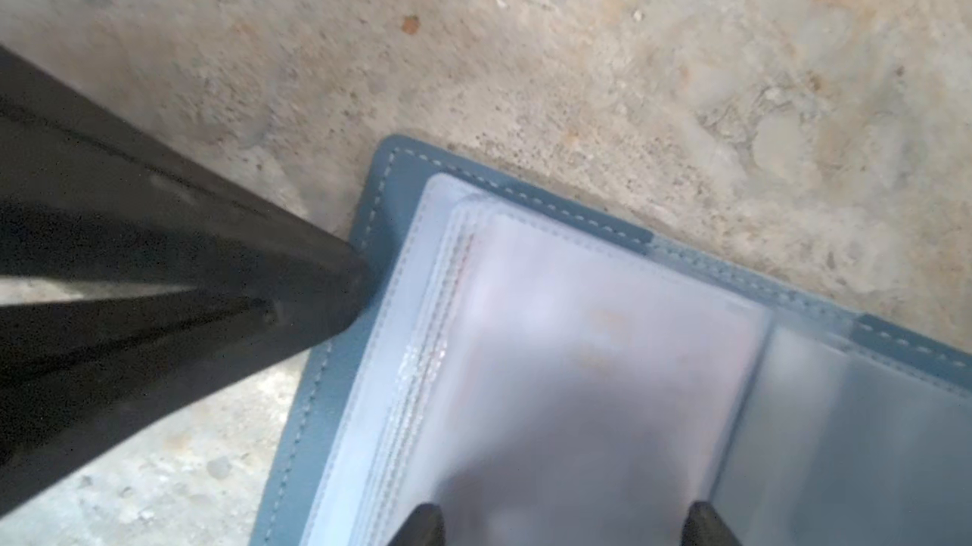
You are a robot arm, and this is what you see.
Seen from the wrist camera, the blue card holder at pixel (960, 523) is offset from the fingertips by 8.8 centimeters to the right.
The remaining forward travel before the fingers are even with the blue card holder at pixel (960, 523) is 0.9 centimeters.
